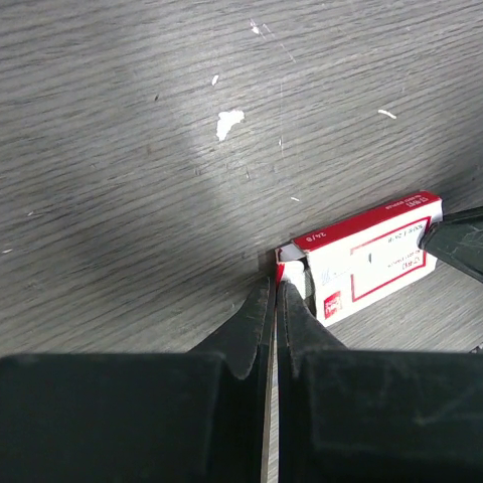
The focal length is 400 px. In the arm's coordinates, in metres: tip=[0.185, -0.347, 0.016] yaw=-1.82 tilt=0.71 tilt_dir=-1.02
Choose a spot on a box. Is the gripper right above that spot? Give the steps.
Box: pixel (379, 257)
Going straight down, the gripper lands at: (269, 284)
Gap right in the picture ≈ 0.045 m
Gap up in the picture ≈ 0.006 m
Picture right, in the arm's axes = (cos(yaw), sin(yaw)) = (cos(-1.82), sin(-1.82)) = (-0.247, -0.969)
Picture up, in the arm's axes = (-sin(yaw), cos(yaw)) = (0.969, -0.247)
Move = gap right · picture right + gap up · picture up = 0.045 · (-0.247, -0.969) + 0.006 · (0.969, -0.247) = (-0.005, -0.045) m
Goal = tip + move = (0.185, -0.347) + (-0.005, -0.045) = (0.180, -0.392) m
Distance to move = √((-0.005)² + (-0.045)²) = 0.045 m
Lined up (within 0.02 m)? 0.045 ≥ 0.02, so no
